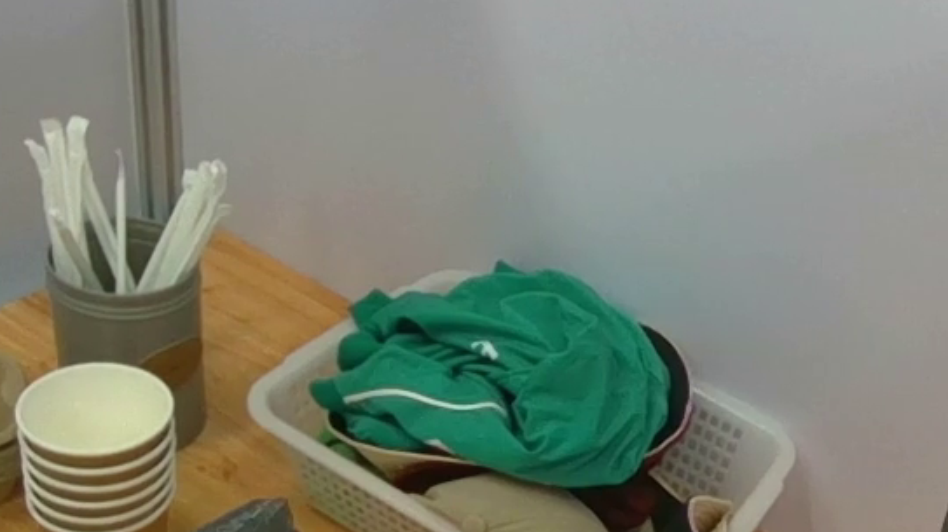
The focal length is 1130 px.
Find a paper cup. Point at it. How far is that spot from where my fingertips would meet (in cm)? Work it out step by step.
Where the fingertips would meet: at (625, 523), depth ≈ 14.9 cm
Paper cup: at (96, 403), depth ≈ 72.5 cm
Forward = object depth − fingertip depth = 72.5 − 14.9 = 57.6 cm
Right of the fingertips ≈ -34.4 cm
Down from the fingertips ≈ -1.1 cm
Straight-line distance = √(forward² + right² + down²) = √(57.6² + (-34.4)² + (-1.1)²) = 67.1 cm
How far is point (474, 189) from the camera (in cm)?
94.4
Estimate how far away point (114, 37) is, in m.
1.029
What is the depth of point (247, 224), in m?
1.120
